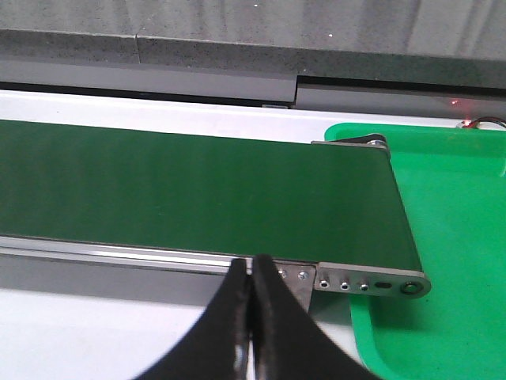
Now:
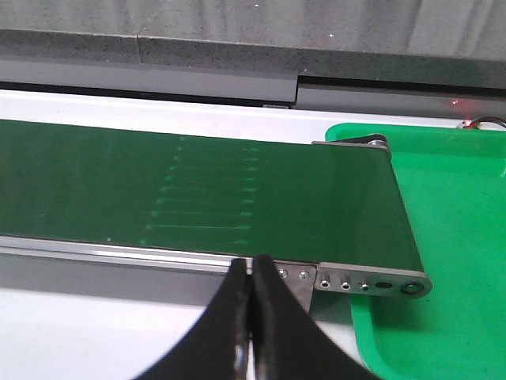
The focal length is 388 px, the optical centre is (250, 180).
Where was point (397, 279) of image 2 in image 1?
[396, 279]
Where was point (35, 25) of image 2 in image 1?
[34, 25]
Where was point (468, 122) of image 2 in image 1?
[467, 122]
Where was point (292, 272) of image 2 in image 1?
[292, 272]
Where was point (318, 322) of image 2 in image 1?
[317, 322]
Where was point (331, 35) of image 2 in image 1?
[330, 35]
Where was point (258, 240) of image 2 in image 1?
[257, 240]
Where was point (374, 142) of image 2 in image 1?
[373, 142]
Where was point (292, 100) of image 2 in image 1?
[292, 100]
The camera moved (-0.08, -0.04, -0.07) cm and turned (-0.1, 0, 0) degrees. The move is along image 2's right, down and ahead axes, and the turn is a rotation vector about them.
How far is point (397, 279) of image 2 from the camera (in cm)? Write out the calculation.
Match in image 1: (396, 279)
Lens distortion: small
Corrected for the turn = (396, 279) rotated by (0.1, 0, 0) degrees = (396, 278)
Disparity in x = 396 − 397 = -1 px, too small to triangulate
Depth by eye ≈ 27.6 cm
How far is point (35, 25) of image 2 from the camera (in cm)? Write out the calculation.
Match in image 1: (34, 25)
Lens distortion: small
Corrected for the turn = (34, 25) rotated by (0.1, 0, 0) degrees = (34, 24)
Disparity in x = 34 − 35 = -1 px, too small to triangulate
Depth by eye ≈ 54.9 cm
